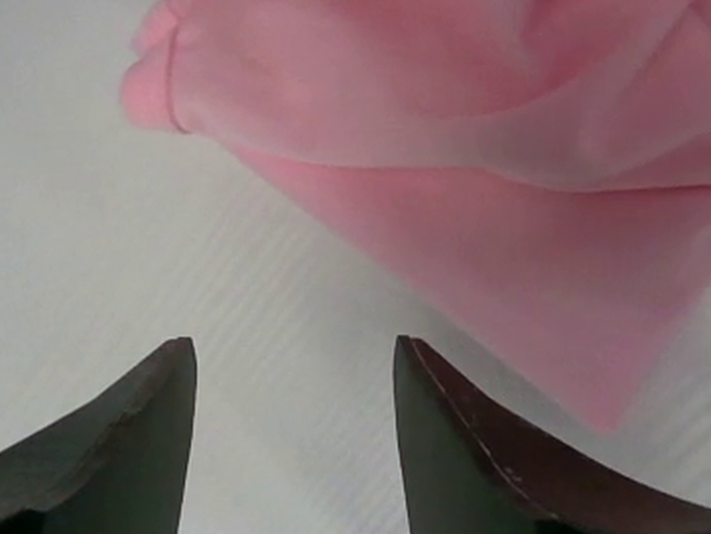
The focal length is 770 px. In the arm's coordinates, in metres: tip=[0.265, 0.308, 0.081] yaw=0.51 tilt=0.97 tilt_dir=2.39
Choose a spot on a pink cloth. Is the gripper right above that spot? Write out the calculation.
Pink cloth: pixel (534, 30)
Where the gripper would land: (394, 334)
Error right in the image ≈ 0.040 m
Error up in the image ≈ 0.074 m
Image right, in the arm's axes = (cos(yaw), sin(yaw)) = (cos(0.51), sin(0.51)) = (0.873, 0.488)
Image up, in the arm's axes = (-sin(yaw), cos(yaw)) = (-0.488, 0.873)
Move = error right × image right + error up × image up = 0.040 × (0.873, 0.488) + 0.074 × (-0.488, 0.873) = (-0.001, 0.084) m
New position = tip + move = (0.265, 0.308) + (-0.001, 0.084) = (0.264, 0.392) m
Distance to move = √((-0.001)² + 0.084²) = 0.084 m
Lined up (within 0.02 m)? 0.084 ≥ 0.02, so no
